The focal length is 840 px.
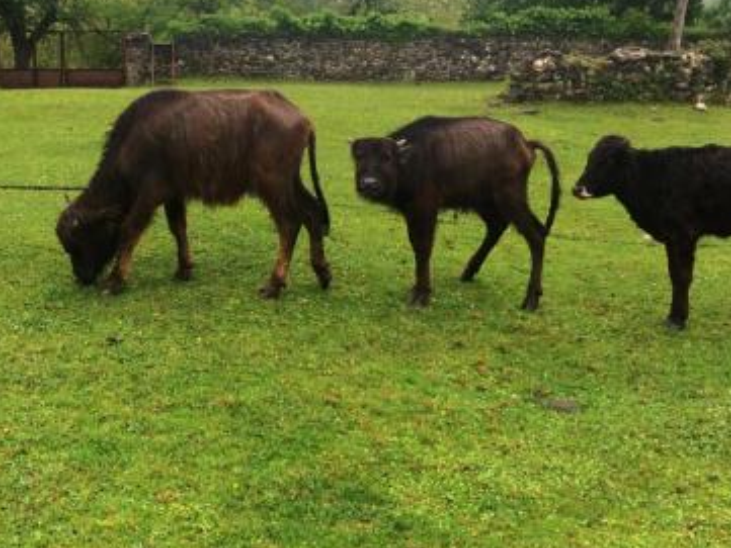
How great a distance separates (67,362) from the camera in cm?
510

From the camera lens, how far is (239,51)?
26.9 metres

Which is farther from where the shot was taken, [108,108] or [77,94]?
[77,94]

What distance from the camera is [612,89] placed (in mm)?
18894

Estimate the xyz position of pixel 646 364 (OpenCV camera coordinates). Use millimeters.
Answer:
(1829, 593, 5762)

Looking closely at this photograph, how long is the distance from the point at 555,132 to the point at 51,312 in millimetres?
11312

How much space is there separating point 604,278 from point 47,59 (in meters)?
29.2

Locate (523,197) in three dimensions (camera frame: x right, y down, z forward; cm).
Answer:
(123, -61, 677)

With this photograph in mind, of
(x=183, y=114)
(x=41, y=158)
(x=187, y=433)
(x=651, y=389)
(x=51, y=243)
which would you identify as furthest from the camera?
(x=41, y=158)

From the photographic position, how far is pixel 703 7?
30711mm

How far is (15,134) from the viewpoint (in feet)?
44.3

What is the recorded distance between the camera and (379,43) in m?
27.0

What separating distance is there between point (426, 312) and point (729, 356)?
6.78 feet

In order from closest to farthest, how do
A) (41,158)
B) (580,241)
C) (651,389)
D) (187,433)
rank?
1. (187,433)
2. (651,389)
3. (580,241)
4. (41,158)

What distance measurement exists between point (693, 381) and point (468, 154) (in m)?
2.27

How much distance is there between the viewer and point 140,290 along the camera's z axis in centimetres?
658

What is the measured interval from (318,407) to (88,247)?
269 cm

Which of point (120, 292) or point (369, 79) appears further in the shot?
point (369, 79)

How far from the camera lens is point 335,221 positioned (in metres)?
9.16

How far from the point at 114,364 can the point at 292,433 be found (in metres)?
1.38

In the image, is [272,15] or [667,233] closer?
[667,233]

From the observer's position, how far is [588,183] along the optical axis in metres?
6.55

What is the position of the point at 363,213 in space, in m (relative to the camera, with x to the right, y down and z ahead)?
(-0.03, -0.70, 9.68)
